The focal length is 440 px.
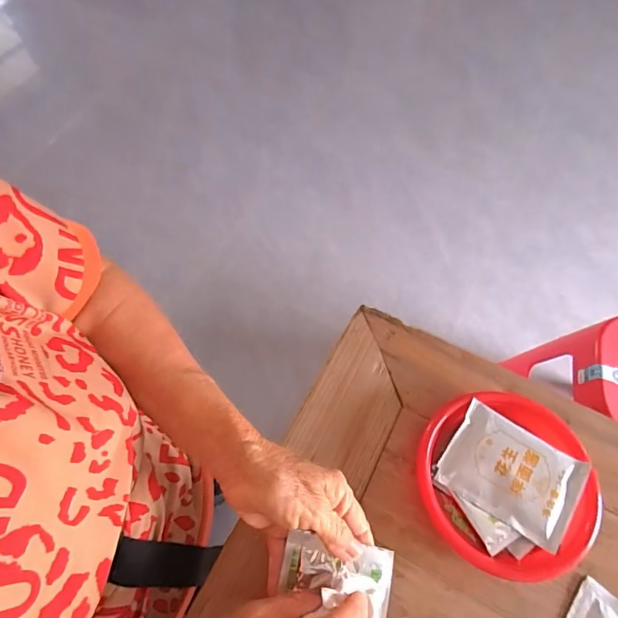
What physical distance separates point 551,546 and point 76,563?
0.34m

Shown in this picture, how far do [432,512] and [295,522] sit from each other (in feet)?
0.44

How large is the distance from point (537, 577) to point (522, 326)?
116.6 cm

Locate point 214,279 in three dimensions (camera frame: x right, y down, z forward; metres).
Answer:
(-0.318, -0.100, 1.471)

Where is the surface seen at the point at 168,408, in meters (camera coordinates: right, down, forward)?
(-0.104, 0.073, 0.320)

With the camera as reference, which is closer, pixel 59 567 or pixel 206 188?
pixel 59 567

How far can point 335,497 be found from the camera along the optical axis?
31.5 centimetres

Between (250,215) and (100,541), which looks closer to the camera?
(100,541)

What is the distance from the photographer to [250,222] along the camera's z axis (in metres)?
1.51

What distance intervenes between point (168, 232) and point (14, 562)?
1396 millimetres

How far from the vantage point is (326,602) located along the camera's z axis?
28.8 cm

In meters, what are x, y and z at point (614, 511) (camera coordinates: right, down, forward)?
(0.257, 0.170, 0.369)

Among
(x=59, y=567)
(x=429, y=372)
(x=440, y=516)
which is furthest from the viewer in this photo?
(x=429, y=372)

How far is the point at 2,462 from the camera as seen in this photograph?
8.33 inches

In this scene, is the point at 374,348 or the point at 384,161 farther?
the point at 384,161

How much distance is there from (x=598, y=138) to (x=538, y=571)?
1.95 m

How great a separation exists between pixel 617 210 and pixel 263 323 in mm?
1324

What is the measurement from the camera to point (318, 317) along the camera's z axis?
4.552 feet

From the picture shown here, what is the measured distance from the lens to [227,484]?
302 millimetres

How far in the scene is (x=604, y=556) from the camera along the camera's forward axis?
351 millimetres

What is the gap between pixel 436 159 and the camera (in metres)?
1.76

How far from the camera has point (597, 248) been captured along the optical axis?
4.973ft

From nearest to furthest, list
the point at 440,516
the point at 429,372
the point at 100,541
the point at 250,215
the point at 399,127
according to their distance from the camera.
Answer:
the point at 100,541
the point at 440,516
the point at 429,372
the point at 250,215
the point at 399,127
